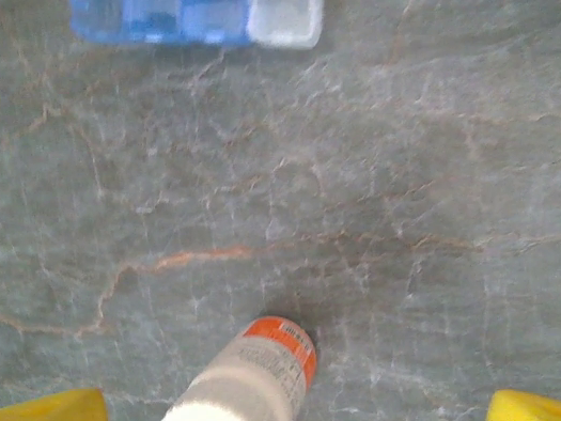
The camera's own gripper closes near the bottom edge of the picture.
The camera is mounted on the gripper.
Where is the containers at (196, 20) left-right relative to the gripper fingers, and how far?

left by 4.3 centimeters

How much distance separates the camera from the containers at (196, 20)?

roughly 17.6 centimeters

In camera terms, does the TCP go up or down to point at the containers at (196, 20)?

up

